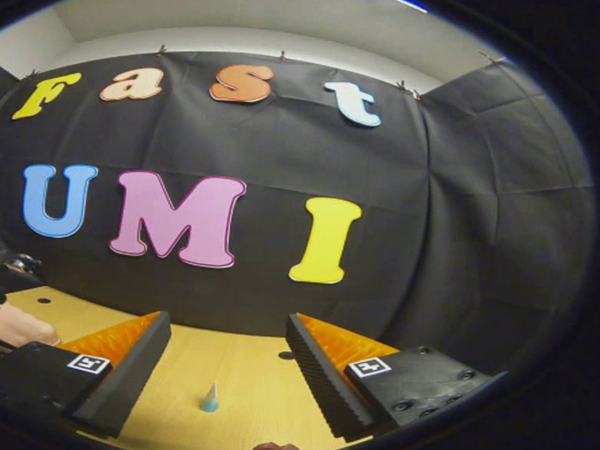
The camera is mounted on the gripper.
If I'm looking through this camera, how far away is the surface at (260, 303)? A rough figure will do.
0.65 m.

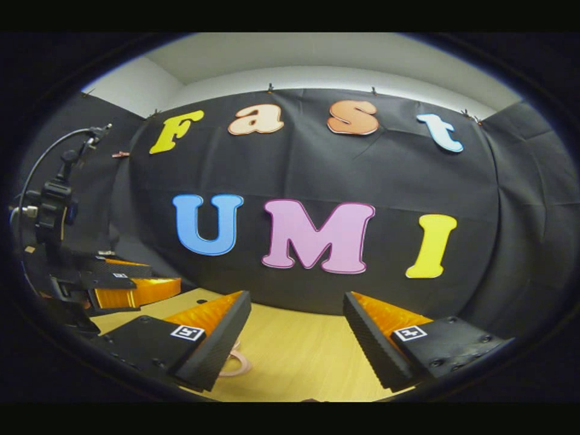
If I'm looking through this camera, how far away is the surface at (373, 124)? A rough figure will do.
0.56 m.

